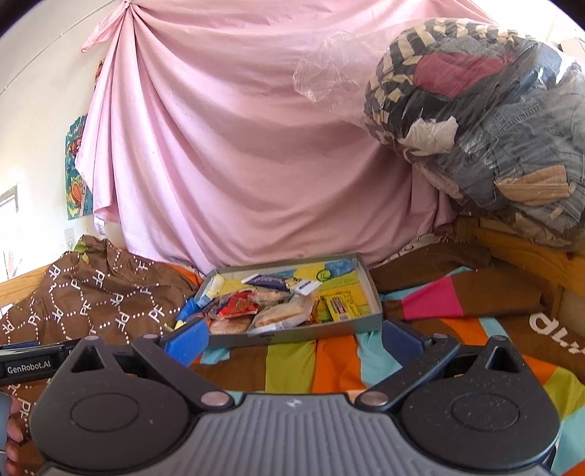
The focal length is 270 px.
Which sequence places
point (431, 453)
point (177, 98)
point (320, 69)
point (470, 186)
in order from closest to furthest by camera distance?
point (431, 453), point (470, 186), point (320, 69), point (177, 98)

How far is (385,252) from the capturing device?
23.54 inches

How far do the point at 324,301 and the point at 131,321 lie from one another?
362 millimetres

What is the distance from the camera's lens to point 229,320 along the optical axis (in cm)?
46.1

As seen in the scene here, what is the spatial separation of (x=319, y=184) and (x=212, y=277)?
332 millimetres

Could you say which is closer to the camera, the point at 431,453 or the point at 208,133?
the point at 431,453

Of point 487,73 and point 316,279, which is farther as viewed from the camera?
point 316,279

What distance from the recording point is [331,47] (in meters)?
0.442

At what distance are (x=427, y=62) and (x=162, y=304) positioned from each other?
630 millimetres

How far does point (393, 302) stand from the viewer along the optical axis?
0.409 meters

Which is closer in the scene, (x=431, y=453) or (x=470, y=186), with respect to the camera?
(x=431, y=453)

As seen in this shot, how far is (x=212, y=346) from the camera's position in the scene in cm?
42.9

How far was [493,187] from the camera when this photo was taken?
12.44 inches

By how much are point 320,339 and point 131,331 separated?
1.100 ft

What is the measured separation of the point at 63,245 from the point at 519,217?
1329 millimetres

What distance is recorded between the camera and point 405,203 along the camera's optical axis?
61.4 cm

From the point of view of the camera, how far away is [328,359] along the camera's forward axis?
372mm

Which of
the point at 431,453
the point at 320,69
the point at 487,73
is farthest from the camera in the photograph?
the point at 320,69

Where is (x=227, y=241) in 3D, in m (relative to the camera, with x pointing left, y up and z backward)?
(0.158, 0.027, -0.620)

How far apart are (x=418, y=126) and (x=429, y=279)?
9.79 inches

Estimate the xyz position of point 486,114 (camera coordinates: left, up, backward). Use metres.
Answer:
(-0.276, 0.200, -0.279)

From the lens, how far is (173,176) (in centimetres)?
62.5

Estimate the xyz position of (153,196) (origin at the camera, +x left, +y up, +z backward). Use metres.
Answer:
(0.365, 0.147, -0.617)
